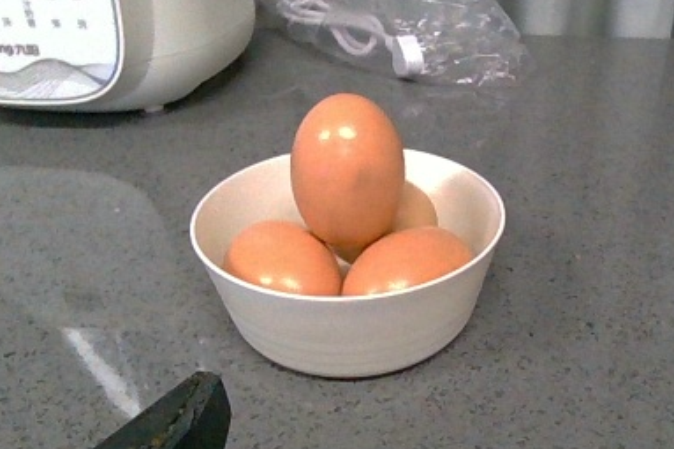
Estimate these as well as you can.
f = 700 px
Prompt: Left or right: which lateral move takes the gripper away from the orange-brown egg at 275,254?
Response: right

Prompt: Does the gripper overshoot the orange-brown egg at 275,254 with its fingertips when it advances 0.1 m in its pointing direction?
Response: no

